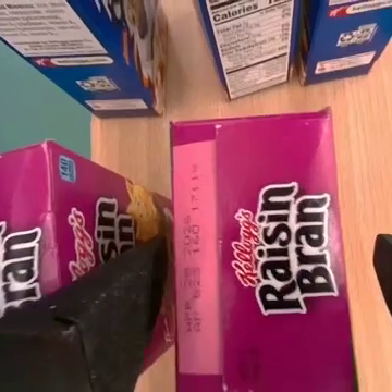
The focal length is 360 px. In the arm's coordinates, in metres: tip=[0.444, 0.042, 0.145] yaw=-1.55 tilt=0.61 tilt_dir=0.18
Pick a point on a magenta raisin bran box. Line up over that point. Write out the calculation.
Magenta raisin bran box: at (271, 256)
Spot straight below the gripper: (283, 258)
Error right in the image ~ -0.002 m
Error up in the image ~ -0.001 m
Image right, in the arm's axes = (cos(yaw), sin(yaw)) = (cos(-1.55), sin(-1.55)) = (0.021, -1.000)
Image up, in the arm's axes = (-sin(yaw), cos(yaw)) = (1.000, 0.021)
Move = error right * image right + error up * image up = -0.002 * (0.021, -1.000) + (-0.001) * (1.000, 0.021) = (-0.001, 0.002) m
New position = tip + move = (0.444, 0.042) + (-0.001, 0.002) = (0.443, 0.044) m
Length of the move = sqrt((-0.001)**2 + 0.002**2) = 0.002 m
Lined up before moving (within 0.02 m)? 0.002 < 0.02, so yes
